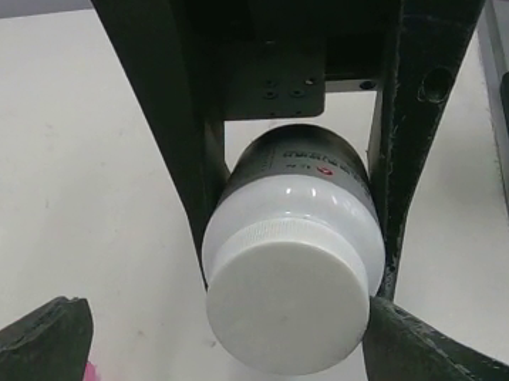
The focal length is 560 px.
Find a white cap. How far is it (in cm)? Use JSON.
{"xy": [289, 289], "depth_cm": 13.2}
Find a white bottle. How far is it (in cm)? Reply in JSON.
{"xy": [293, 242], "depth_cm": 12.8}
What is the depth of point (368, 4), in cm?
15.5
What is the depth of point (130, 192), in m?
0.446
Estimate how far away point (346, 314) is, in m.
0.133
